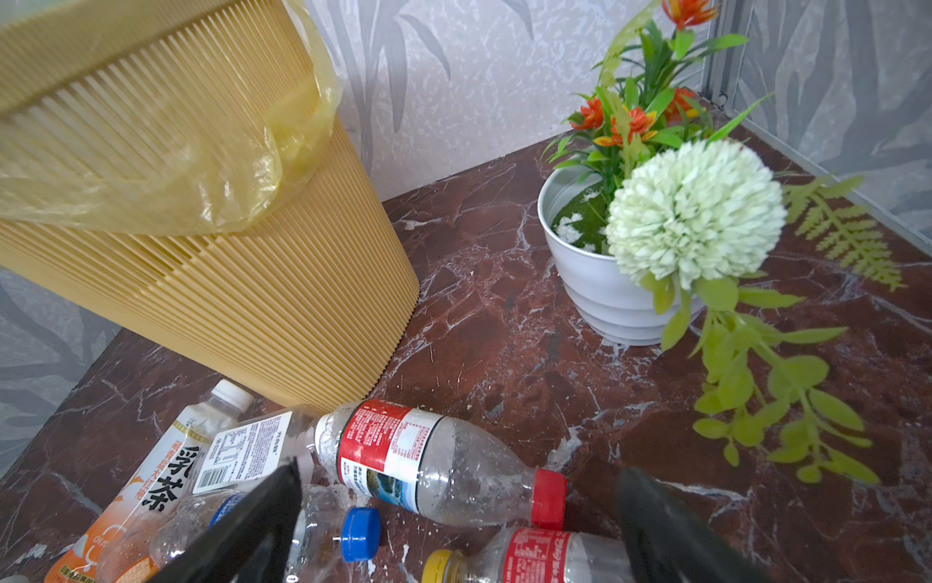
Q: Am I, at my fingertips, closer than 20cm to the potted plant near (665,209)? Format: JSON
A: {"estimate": true}
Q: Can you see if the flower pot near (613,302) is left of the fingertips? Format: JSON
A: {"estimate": false}
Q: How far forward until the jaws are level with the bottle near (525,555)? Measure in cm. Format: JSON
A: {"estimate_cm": 3.4}
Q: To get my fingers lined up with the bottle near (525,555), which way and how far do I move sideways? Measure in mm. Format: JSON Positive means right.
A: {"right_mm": 40}
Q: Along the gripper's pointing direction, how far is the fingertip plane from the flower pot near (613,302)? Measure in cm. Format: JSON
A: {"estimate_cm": 13.2}
